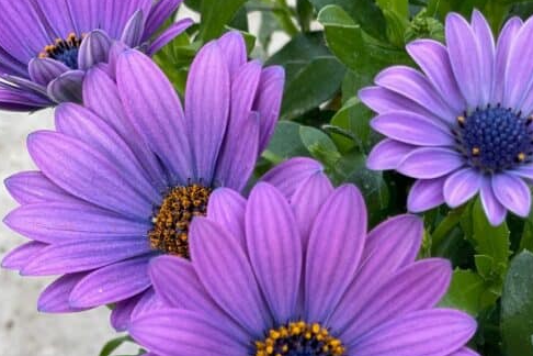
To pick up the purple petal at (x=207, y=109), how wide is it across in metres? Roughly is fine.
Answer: 0.01m.
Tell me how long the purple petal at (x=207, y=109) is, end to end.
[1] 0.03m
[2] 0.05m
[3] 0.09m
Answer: [1]
